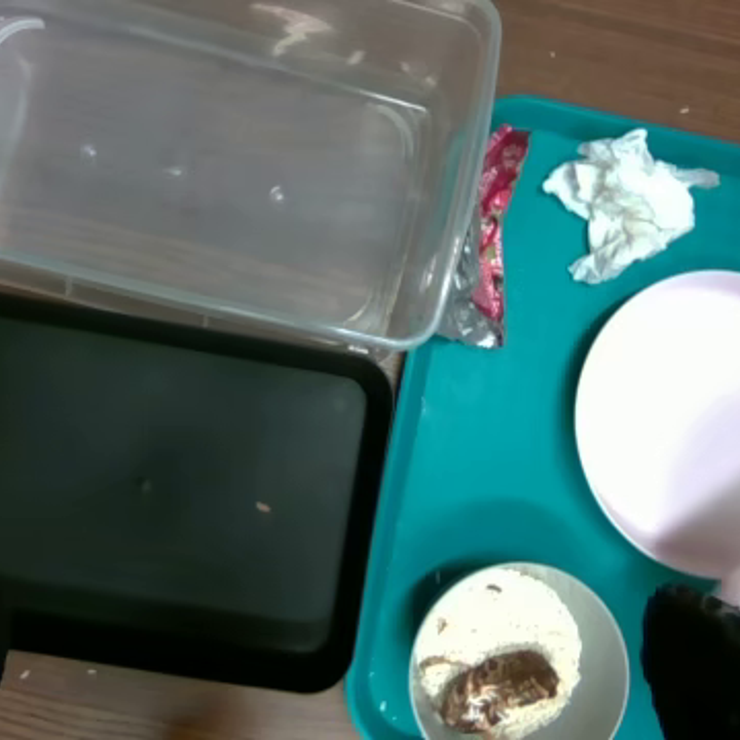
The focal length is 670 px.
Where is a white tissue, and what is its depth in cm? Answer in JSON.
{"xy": [621, 188], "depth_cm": 40.3}
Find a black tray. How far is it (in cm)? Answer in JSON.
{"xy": [128, 461], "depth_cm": 39.7}
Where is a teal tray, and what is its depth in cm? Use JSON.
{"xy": [488, 502], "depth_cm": 41.1}
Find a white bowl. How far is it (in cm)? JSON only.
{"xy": [599, 660], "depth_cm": 38.0}
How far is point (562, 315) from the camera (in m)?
0.423
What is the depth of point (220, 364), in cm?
40.5
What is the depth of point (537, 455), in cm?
41.5
